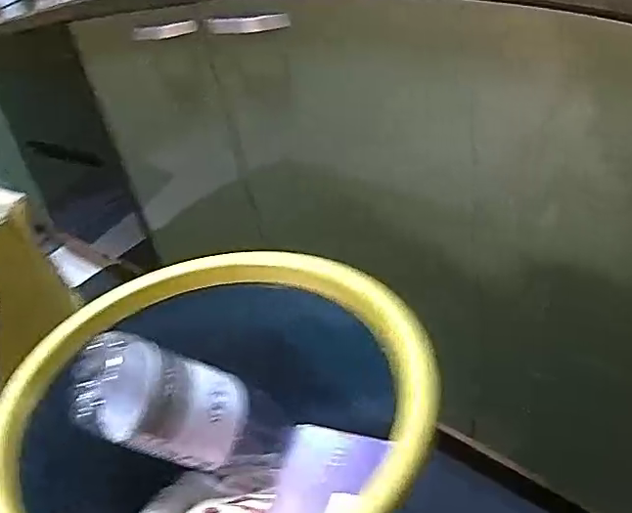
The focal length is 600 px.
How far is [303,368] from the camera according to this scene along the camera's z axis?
37.4 centimetres

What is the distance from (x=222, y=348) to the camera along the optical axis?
38.0cm

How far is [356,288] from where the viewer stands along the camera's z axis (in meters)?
0.332

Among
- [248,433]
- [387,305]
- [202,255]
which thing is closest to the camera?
[387,305]

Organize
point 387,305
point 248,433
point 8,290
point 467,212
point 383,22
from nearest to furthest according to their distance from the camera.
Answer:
point 387,305, point 248,433, point 8,290, point 383,22, point 467,212

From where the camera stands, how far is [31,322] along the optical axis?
571 millimetres

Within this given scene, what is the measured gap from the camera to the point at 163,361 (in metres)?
0.328

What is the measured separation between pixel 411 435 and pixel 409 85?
48.3 centimetres

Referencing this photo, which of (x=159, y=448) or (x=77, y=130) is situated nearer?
(x=159, y=448)

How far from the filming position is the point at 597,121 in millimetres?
509

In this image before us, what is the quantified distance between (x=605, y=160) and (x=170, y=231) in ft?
2.999

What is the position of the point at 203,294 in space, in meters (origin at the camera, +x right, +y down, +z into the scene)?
(-0.070, 0.023, 0.373)

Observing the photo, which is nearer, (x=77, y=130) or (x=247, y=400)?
(x=247, y=400)

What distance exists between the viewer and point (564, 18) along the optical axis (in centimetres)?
47.5

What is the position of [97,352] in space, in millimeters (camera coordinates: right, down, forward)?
(-128, 54, 334)

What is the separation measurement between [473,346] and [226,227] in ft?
1.617

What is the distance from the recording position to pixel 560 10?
475mm

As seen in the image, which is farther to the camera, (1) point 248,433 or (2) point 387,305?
(1) point 248,433

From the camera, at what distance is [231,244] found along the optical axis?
109.4cm

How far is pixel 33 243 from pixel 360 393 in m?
0.392

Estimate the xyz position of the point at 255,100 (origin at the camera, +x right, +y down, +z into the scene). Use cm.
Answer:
(-7.8, -22.1, 82.4)

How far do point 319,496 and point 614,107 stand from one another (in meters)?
0.426

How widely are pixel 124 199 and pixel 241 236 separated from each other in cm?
38.9
